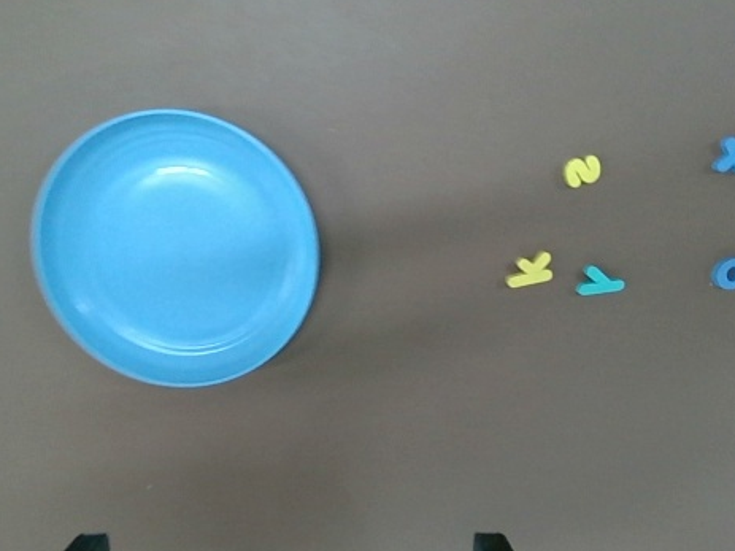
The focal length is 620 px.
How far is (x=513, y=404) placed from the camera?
500mm

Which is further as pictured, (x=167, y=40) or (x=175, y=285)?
(x=175, y=285)

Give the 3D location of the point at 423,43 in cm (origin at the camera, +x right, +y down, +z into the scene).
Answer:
(3.7, -15.7, 43.0)

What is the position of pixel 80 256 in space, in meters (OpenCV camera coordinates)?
(-0.206, -0.014, 0.431)

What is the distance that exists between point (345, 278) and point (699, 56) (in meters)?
0.29

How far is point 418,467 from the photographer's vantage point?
0.51 m

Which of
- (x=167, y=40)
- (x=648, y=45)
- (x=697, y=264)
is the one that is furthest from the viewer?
(x=697, y=264)

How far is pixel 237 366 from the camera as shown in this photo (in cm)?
45.3

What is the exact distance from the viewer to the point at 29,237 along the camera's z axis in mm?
436

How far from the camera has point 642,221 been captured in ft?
1.55

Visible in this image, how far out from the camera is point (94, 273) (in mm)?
436

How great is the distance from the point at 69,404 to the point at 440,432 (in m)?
0.30

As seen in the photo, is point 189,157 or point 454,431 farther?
point 454,431

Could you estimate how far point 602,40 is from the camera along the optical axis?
17.34 inches

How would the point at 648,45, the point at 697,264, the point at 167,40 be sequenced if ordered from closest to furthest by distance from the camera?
1. the point at 167,40
2. the point at 648,45
3. the point at 697,264

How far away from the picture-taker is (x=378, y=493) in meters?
0.51

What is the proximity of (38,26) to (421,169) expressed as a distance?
0.28m

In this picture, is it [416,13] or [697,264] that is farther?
[697,264]

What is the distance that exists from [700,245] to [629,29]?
168 millimetres

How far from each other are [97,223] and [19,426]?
18.4 cm

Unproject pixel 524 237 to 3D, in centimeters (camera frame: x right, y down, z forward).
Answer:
(11.6, -2.8, 46.8)

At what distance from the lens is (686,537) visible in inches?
21.50

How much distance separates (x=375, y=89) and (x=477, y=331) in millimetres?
195
